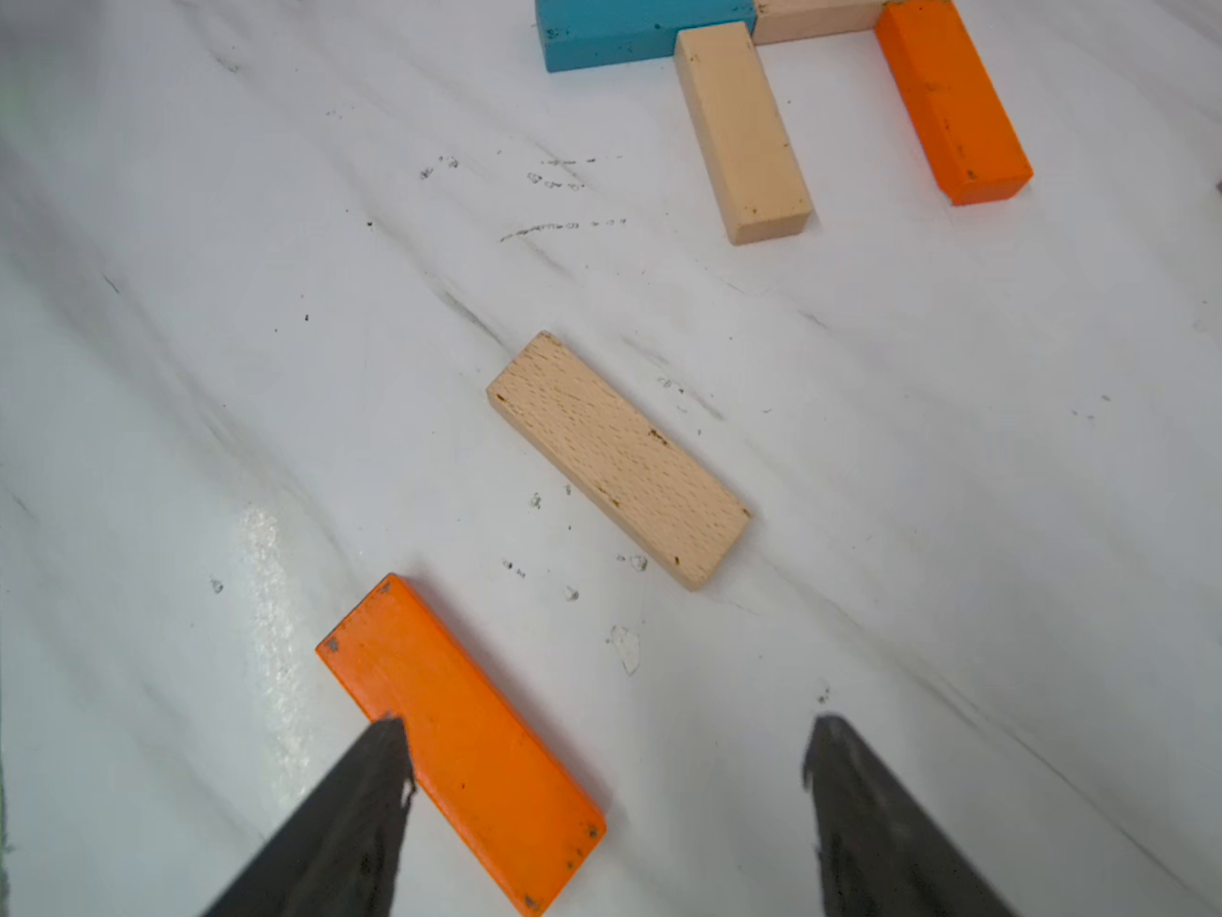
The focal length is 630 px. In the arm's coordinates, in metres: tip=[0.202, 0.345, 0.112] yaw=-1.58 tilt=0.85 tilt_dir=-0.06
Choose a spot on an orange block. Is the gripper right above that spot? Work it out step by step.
Orange block: pixel (515, 805)
Going straight down, the gripper lands at: (588, 718)
Gap right in the image ≈ -0.020 m
Gap up in the image ≈ -0.019 m
Image right, in the arm's axes = (cos(yaw), sin(yaw)) = (cos(-1.58), sin(-1.58)) = (-0.009, -1.000)
Image up, in the arm's axes = (-sin(yaw), cos(yaw)) = (1.000, -0.009)
Move = gap right · image right + gap up · image up = -0.020 · (-0.009, -1.000) + (-0.019) · (1.000, -0.009) = (-0.019, 0.020) m
Goal = tip + move = (0.202, 0.345) + (-0.019, 0.020) = (0.183, 0.365) m
Length of the move = √((-0.019)² + 0.020²) = 0.028 m
Lined up (within 0.02 m)? 0.028 ≥ 0.02, so no
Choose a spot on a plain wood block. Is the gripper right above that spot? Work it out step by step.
Plain wood block: pixel (559, 403)
Going straight down, the gripper lands at: (588, 718)
Gap right in the image ≈ -0.012 m
Gap up in the image ≈ 0.086 m
Image right, in the arm's axes = (cos(yaw), sin(yaw)) = (cos(-1.58), sin(-1.58)) = (-0.009, -1.000)
Image up, in the arm's axes = (-sin(yaw), cos(yaw)) = (1.000, -0.009)
Move = gap right · image right + gap up · image up = -0.012 · (-0.009, -1.000) + 0.086 · (1.000, -0.009) = (0.086, 0.011) m
Goal = tip + move = (0.202, 0.345) + (0.086, 0.011) = (0.288, 0.356) m
Length of the move = √(0.086² + 0.011²) = 0.087 m
Lined up (within 0.02 m)? 0.087 ≥ 0.02, so no
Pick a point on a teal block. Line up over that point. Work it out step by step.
Teal block: pixel (603, 20)
Going straight down, the gripper lands at: (588, 718)
Gap right in the image ≈ 0.001 m
Gap up in the image ≈ 0.243 m
Image right, in the arm's axes = (cos(yaw), sin(yaw)) = (cos(-1.58), sin(-1.58)) = (-0.009, -1.000)
Image up, in the arm's axes = (-sin(yaw), cos(yaw)) = (1.000, -0.009)
Move = gap right · image right + gap up · image up = 0.001 · (-0.009, -1.000) + 0.243 · (1.000, -0.009) = (0.243, -0.003) m
Goal = tip + move = (0.202, 0.345) + (0.243, -0.003) = (0.445, 0.342) m
Length of the move = √(0.243² + (-0.003)²) = 0.243 m
Lined up before the move (within 0.02 m)? 0.243 ≥ 0.02, so no
